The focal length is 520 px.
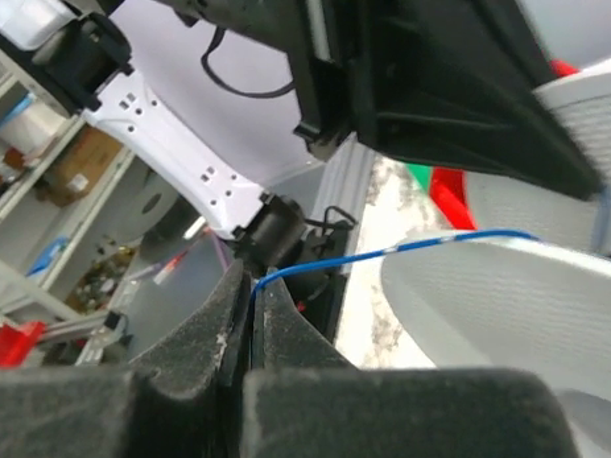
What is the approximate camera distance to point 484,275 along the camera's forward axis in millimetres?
141

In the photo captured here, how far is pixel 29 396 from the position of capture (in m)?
0.032

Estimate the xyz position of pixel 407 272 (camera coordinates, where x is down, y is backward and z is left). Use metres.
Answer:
(0.014, -0.174, -0.034)

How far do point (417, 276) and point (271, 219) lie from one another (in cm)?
39.3

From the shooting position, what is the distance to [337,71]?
18.7cm

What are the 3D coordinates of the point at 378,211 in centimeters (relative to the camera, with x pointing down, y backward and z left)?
(-2.3, -67.8, -9.4)

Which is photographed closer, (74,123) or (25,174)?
(25,174)

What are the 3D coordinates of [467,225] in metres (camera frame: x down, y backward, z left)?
(-0.004, -0.510, -0.157)

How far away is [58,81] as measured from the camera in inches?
17.36

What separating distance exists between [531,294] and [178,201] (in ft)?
2.969

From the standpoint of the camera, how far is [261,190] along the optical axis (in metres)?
0.556

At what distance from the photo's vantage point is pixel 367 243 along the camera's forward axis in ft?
2.140

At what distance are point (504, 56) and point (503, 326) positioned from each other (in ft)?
0.275

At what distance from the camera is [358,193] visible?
73.3cm

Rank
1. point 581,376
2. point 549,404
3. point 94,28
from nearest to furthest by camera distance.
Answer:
point 549,404
point 581,376
point 94,28

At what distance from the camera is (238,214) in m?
0.542

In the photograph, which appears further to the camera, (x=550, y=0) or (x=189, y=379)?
(x=550, y=0)

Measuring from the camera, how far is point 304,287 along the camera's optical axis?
0.630 metres

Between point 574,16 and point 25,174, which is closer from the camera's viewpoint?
point 574,16

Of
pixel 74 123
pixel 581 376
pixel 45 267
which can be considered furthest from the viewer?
pixel 74 123

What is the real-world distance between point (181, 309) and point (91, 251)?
190.7 centimetres

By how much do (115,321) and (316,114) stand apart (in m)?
0.852

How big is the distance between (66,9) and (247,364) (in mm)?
349
